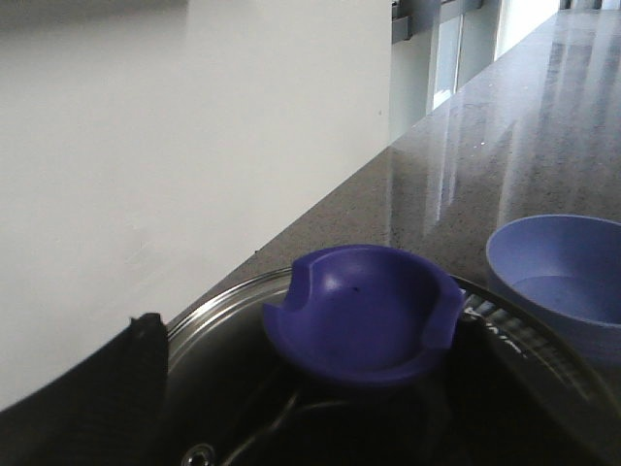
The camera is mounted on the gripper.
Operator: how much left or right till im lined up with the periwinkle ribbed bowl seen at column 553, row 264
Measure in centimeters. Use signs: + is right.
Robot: 22.2
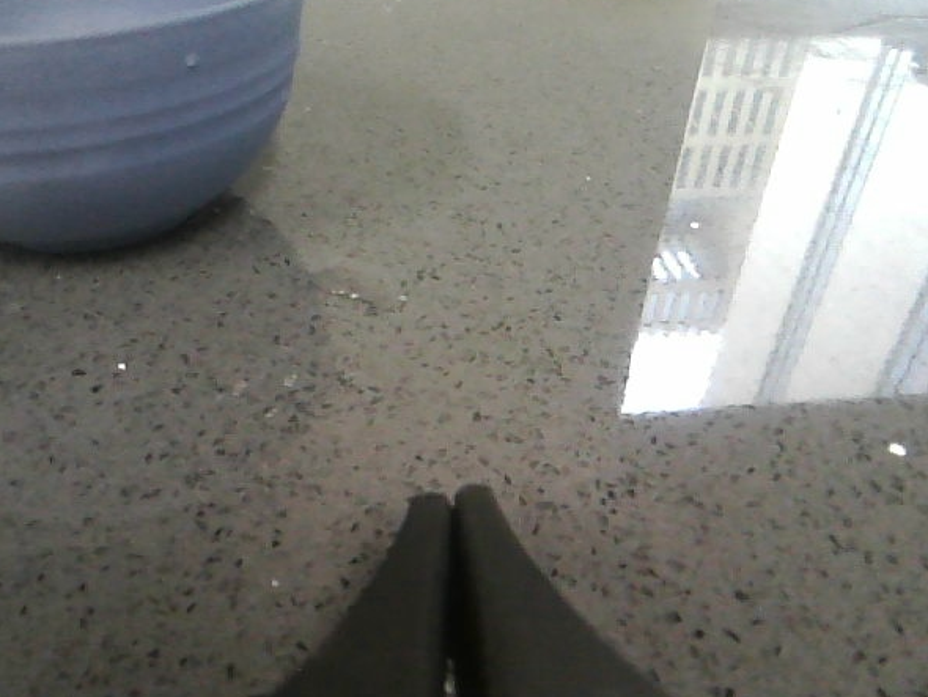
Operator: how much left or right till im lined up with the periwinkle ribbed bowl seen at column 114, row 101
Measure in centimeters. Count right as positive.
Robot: -7.6
